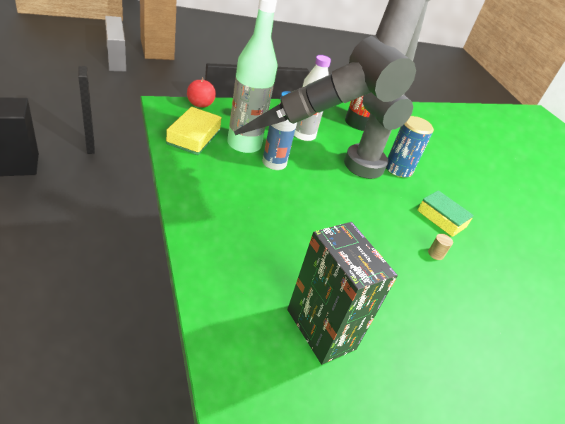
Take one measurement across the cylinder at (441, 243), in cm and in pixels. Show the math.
True size: about 4.7 cm
Edges: (433, 258), (447, 235)
Apparent size = sqrt((447 - 433)^2 + (258 - 235)^2) = 27 px
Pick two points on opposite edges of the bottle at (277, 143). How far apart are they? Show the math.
True size: about 5.1 cm
Edges: (266, 140), (290, 147)
Apparent size = sqrt((290 - 266)^2 + (147 - 140)^2) = 25 px
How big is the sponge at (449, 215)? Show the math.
True size: about 9.6 cm
Edges: (423, 198), (465, 227)
Apparent size = sqrt((465 - 423)^2 + (227 - 198)^2) = 51 px
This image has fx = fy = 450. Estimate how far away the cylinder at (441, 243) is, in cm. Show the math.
Depth = focal length * true size / apparent size = 450 * 4.7 / 27 = 78.3 cm
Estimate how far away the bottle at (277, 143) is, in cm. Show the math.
Depth = focal length * true size / apparent size = 450 * 5.1 / 25 = 91.8 cm
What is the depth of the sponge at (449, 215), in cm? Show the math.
Depth = focal length * true size / apparent size = 450 * 9.6 / 51 = 84.7 cm
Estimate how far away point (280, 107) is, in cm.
71.7
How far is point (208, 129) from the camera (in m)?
0.929
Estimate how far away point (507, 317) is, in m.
0.748
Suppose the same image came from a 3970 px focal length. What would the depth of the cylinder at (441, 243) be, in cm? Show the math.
Depth = focal length * true size / apparent size = 3970 * 4.7 / 27 = 691.1 cm
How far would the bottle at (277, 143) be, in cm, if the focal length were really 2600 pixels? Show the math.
Depth = focal length * true size / apparent size = 2600 * 5.1 / 25 = 530.4 cm
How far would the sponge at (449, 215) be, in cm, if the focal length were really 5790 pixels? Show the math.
Depth = focal length * true size / apparent size = 5790 * 9.6 / 51 = 1089.9 cm
